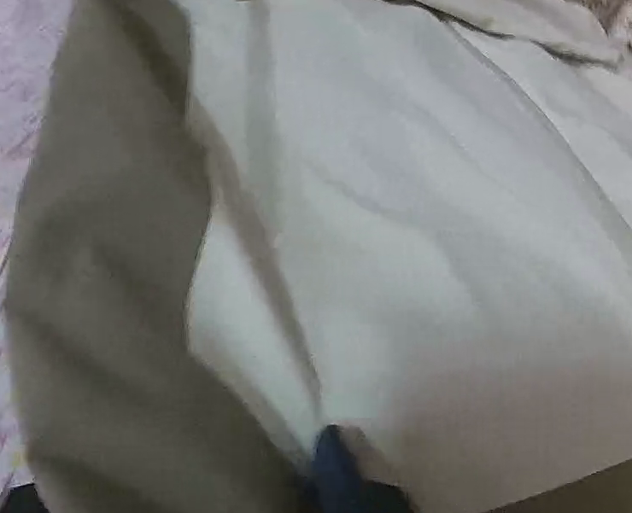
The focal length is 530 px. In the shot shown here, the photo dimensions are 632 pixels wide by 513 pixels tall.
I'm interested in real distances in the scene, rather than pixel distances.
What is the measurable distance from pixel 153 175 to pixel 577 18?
416 mm

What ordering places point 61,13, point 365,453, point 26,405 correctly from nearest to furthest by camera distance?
point 26,405, point 365,453, point 61,13

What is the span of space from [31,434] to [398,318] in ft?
0.36

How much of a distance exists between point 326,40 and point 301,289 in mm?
161

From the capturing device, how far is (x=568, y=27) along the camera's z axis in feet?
1.32

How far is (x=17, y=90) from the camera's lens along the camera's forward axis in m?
0.20

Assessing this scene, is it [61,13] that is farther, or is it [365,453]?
[61,13]

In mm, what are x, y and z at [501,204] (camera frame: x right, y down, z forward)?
(76, -22, 206)

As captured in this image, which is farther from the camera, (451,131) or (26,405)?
(451,131)

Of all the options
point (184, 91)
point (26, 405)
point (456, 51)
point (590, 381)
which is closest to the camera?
point (26, 405)

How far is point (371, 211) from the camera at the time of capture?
0.623 ft

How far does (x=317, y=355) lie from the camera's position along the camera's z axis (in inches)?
5.78

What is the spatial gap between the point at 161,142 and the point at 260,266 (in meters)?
0.06

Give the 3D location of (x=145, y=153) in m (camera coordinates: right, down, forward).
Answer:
(-0.054, -0.034, 0.163)

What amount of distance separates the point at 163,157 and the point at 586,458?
0.550 feet

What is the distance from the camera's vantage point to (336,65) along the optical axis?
244mm

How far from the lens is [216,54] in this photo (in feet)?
0.78

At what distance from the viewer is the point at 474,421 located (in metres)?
0.14

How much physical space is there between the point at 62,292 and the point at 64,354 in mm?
19

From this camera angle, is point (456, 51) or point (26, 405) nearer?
point (26, 405)

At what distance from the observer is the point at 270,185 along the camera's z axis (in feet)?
0.61

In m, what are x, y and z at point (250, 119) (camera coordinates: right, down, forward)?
(-0.025, -0.055, 0.206)

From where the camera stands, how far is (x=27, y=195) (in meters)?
0.14
